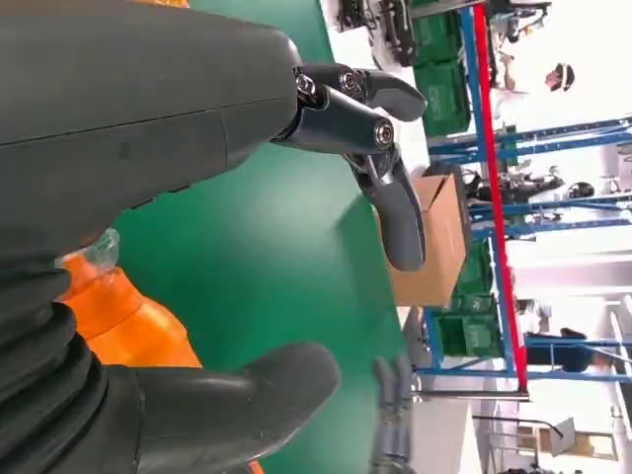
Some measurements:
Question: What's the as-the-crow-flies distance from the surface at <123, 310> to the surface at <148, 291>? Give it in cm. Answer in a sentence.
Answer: The Euclidean distance from the surface at <123, 310> to the surface at <148, 291> measures 9.3 cm.

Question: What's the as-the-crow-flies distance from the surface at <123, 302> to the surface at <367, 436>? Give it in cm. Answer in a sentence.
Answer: The Euclidean distance from the surface at <123, 302> to the surface at <367, 436> measures 60.6 cm.

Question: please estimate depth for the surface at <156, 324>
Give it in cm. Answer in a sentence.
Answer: The surface at <156, 324> sits 30.4 cm from the camera.

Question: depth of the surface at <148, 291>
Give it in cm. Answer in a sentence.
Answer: Relative to the camera, the surface at <148, 291> sits at a depth of 38.1 cm.

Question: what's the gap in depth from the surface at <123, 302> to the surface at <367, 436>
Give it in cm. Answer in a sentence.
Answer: Subtracting the depth of the surface at <123, 302> from that of the surface at <367, 436> gives 46.5 cm.

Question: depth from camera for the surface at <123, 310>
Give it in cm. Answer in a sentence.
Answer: The surface at <123, 310> sits 29.0 cm from the camera.

